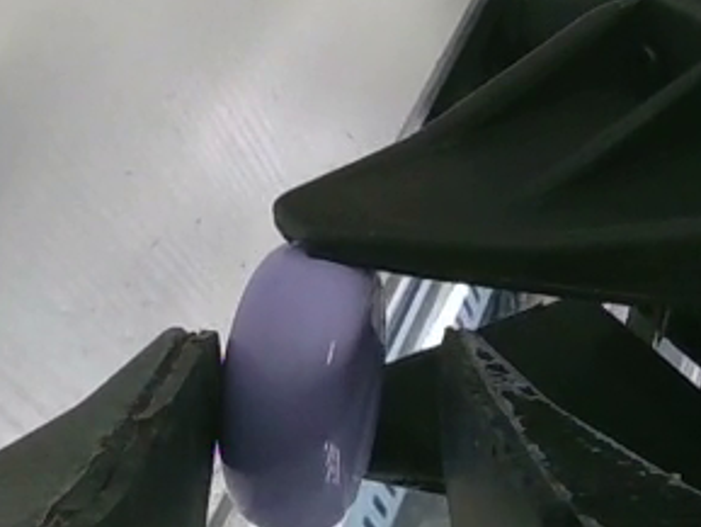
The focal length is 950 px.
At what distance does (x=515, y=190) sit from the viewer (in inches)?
5.95

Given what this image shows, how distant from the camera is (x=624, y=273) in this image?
0.460 ft

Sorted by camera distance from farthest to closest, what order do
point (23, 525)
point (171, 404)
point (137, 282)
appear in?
1. point (137, 282)
2. point (171, 404)
3. point (23, 525)

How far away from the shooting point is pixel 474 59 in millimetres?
485

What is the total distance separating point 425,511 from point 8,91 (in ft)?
1.008

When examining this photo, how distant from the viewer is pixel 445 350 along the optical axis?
0.135 meters

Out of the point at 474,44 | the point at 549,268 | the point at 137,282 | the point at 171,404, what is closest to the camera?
the point at 171,404

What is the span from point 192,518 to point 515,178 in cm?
7.2

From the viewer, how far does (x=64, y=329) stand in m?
0.279

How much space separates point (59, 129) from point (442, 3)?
0.244 meters

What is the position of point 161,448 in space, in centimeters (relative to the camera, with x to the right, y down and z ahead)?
(-2.1, 2.0, 10.5)

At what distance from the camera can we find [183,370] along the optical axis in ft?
0.398

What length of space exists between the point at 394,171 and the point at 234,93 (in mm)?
191

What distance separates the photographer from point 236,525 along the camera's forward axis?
356mm

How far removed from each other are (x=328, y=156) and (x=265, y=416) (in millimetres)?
256

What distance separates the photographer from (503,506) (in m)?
0.092

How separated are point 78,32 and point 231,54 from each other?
6.9 cm

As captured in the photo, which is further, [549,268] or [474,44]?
[474,44]

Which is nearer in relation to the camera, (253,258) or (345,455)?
(345,455)

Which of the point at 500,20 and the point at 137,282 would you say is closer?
the point at 137,282

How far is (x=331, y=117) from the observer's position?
1.268ft

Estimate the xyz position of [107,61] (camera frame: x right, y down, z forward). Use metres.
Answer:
(-0.074, -0.061, 0.286)

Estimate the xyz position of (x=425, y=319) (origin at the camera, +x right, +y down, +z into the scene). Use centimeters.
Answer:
(3.6, 2.6, 46.2)
